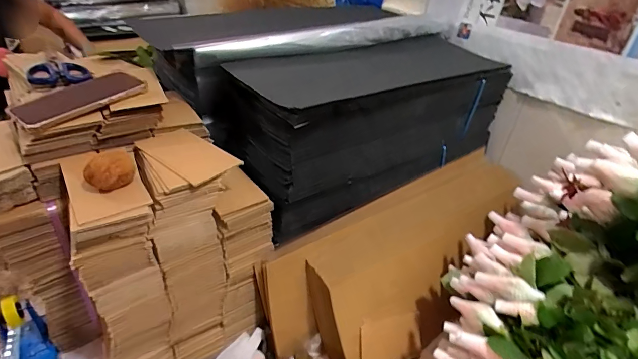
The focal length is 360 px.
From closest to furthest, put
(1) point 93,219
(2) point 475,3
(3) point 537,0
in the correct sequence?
(1) point 93,219 → (3) point 537,0 → (2) point 475,3

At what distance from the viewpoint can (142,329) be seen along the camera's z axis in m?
0.515

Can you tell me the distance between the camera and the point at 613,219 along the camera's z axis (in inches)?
20.95

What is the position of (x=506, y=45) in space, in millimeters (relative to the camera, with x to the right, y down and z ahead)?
(414, -296, 803)

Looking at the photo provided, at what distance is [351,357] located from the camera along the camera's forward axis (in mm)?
591

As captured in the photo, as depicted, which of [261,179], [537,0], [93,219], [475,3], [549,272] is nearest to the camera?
[93,219]

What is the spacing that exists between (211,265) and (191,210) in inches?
3.97

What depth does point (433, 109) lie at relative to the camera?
67.7cm

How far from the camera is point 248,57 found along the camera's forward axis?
62.2 cm

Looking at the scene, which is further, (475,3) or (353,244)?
(475,3)

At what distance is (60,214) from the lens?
0.523m

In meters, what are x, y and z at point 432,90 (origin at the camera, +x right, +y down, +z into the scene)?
(0.199, -0.157, 0.639)

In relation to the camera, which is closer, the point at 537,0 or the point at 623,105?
the point at 623,105

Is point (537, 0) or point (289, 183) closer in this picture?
point (289, 183)

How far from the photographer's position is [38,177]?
1.609ft

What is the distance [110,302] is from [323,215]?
34.2 centimetres

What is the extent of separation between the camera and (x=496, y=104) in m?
0.832

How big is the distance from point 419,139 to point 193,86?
43.0cm

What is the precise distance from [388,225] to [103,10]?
2.331 metres

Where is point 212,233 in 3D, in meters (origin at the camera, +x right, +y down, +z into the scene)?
(-0.152, 0.077, 0.518)

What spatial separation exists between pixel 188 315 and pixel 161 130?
28.8 centimetres

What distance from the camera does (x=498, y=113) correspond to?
846mm

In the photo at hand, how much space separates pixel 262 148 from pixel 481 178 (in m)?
0.511
